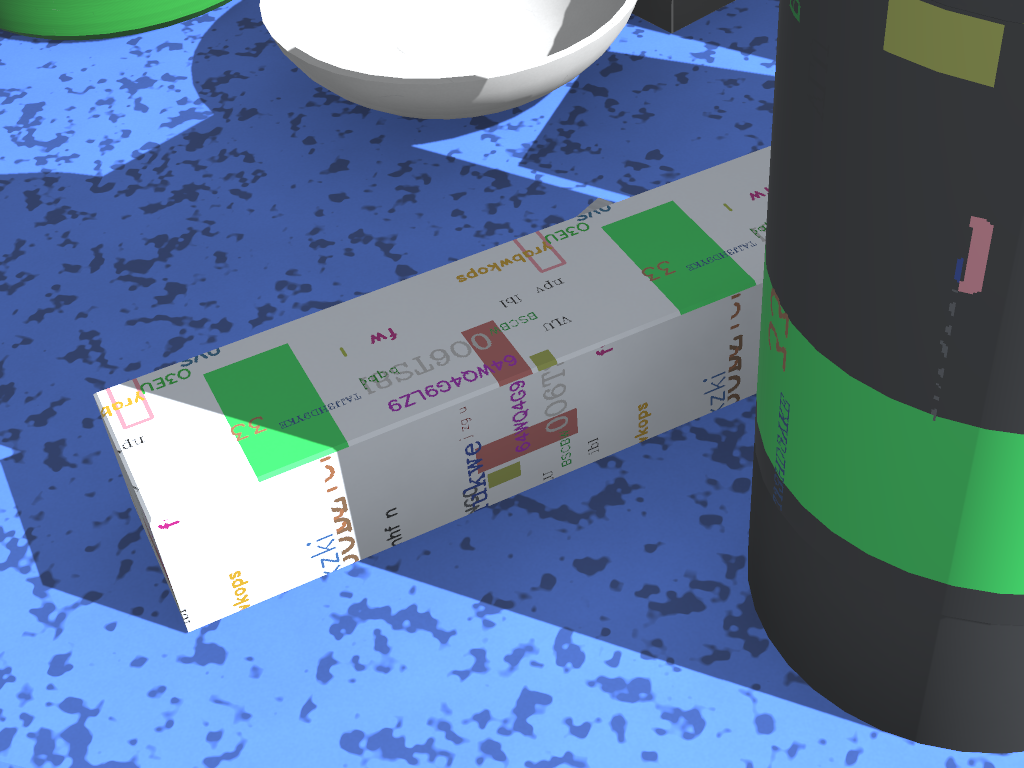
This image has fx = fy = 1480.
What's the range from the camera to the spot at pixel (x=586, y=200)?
~422 millimeters.
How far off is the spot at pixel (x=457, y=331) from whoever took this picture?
~329 millimeters.
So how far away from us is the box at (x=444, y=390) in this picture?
~315 millimeters.
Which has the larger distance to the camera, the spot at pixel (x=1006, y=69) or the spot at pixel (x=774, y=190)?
The spot at pixel (x=774, y=190).
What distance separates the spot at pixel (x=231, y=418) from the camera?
~314 millimeters.
